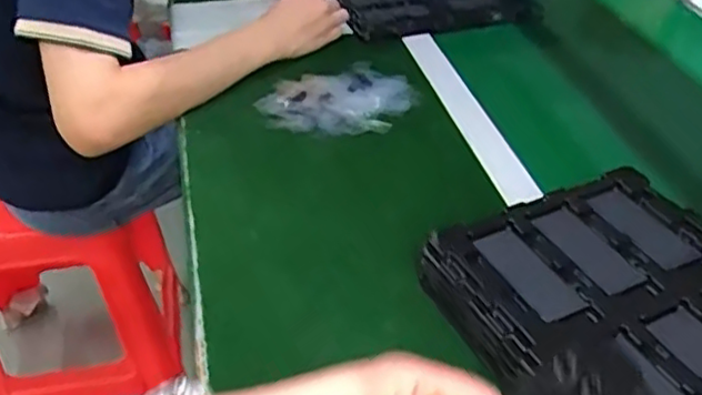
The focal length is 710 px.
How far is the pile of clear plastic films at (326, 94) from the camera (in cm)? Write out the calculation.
Edge pixels: (254, 106), (417, 93)
True size ≈ 19.2 cm
Size in the image = sqrt((417 - 254)^2 + (106 - 93)^2) = 164 px
Distance from the camera = focal length * true size / size in the image = 710 * 19.2 / 164 = 83.1 cm
